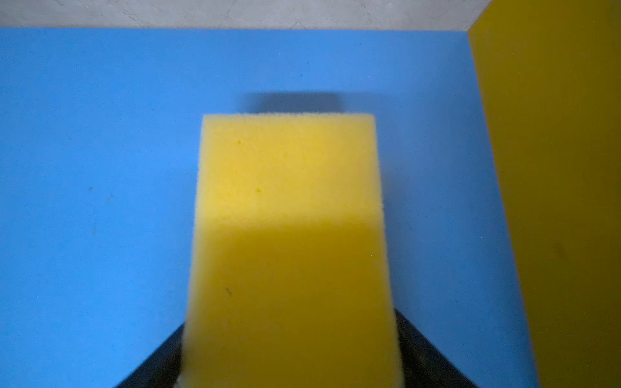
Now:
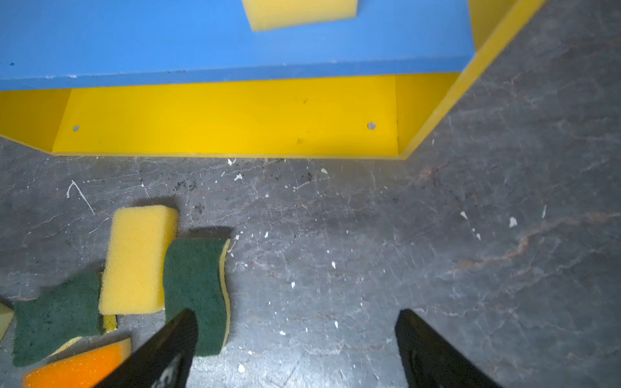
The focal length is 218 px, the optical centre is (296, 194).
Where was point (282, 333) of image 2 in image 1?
out of view
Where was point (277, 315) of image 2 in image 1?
out of view
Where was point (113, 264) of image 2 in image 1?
out of view
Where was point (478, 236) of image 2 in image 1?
out of view
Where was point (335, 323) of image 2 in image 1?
out of view
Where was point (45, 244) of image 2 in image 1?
out of view
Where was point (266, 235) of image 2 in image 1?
out of view
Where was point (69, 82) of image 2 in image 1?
out of view
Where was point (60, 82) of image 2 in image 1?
out of view
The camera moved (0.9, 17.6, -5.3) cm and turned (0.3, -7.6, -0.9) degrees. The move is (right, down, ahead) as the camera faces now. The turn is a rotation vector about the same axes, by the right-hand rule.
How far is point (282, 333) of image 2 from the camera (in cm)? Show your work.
Match in image 1: out of view, so can't triangulate
Estimated depth ≈ 23.6 cm
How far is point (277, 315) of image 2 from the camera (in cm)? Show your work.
Match in image 1: out of view, so can't triangulate
Estimated depth ≈ 24.1 cm
